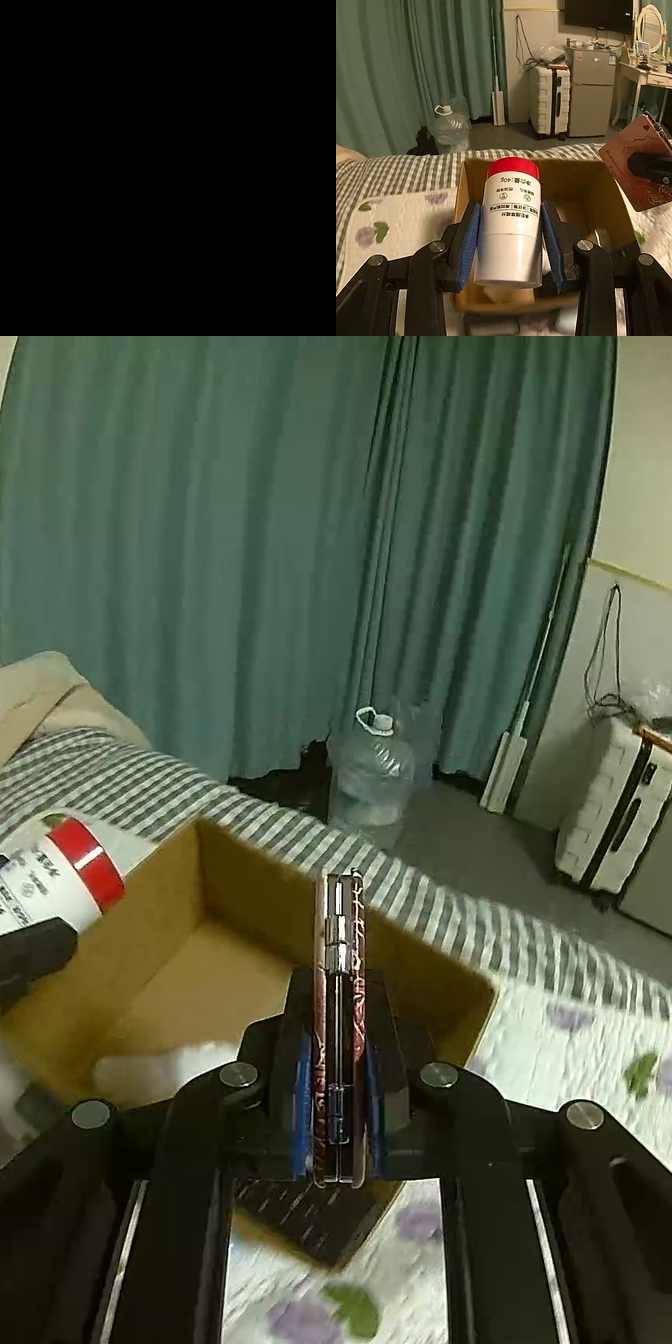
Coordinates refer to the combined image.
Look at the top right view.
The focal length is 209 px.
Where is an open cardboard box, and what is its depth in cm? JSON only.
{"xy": [585, 190], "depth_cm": 34.9}
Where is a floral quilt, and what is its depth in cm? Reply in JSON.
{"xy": [398, 227], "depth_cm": 31.0}
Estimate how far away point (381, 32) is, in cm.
117.0
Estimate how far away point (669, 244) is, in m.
0.247
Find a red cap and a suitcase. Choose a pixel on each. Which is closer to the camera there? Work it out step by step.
Red cap: pixel (513, 166), depth ≈ 12.5 cm
Suitcase: pixel (549, 102), depth ≈ 164.1 cm
Depths: 12.5 < 164.1
Closer to the camera: red cap
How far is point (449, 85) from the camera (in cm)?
200.8
